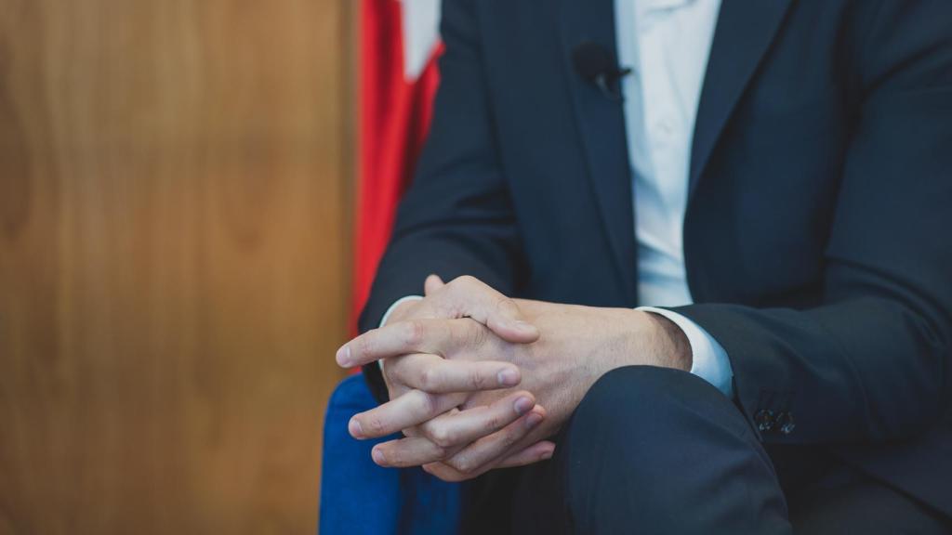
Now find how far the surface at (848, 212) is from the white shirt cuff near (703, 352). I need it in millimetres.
164 mm
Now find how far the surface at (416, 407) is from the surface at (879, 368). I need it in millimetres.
277 mm
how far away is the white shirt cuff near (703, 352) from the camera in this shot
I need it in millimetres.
798 mm
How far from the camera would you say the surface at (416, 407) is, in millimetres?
782 mm
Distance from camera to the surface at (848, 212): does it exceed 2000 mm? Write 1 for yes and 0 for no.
0
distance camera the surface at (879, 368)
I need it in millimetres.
815 mm
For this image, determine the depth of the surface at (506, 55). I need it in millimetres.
1016 mm
